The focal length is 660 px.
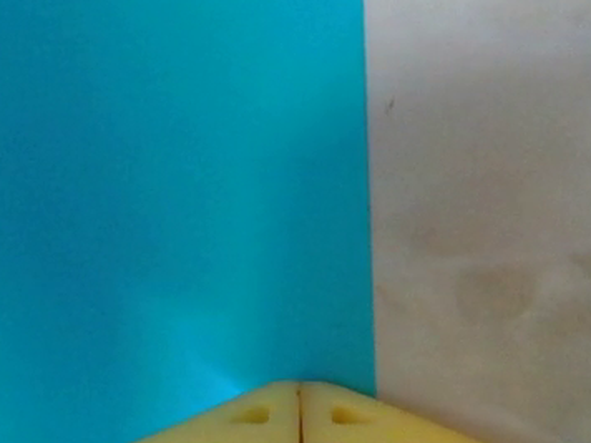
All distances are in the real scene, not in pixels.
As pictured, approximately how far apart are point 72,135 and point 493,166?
61 mm

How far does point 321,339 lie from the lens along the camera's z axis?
0.089 metres

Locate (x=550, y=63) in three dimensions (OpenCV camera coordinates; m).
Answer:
(0.024, -0.015, 0.061)

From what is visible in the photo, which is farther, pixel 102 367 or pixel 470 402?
pixel 102 367

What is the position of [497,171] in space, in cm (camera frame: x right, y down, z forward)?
(2.1, -0.5, 6.8)

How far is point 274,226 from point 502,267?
30 millimetres

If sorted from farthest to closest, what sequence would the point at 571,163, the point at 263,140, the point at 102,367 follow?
the point at 102,367 > the point at 263,140 > the point at 571,163

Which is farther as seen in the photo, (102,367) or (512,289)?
(102,367)

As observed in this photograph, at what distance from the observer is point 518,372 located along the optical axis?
0.075m

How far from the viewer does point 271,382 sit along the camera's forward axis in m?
0.091

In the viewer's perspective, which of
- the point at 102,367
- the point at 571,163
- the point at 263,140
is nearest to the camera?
the point at 571,163

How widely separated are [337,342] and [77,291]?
44 millimetres

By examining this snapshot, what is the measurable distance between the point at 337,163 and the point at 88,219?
0.043 metres

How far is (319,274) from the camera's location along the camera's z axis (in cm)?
8.5

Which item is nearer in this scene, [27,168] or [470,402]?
[470,402]

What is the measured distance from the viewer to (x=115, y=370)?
106 millimetres

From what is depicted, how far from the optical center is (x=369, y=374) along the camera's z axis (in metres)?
0.087

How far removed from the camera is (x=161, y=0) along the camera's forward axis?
0.275 feet

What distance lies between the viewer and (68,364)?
10.9 centimetres

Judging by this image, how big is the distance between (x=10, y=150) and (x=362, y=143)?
58mm

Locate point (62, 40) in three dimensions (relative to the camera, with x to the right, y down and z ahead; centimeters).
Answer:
(-3.4, -2.6, 9.2)

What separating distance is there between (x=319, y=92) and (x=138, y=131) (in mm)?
29

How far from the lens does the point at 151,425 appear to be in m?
0.106
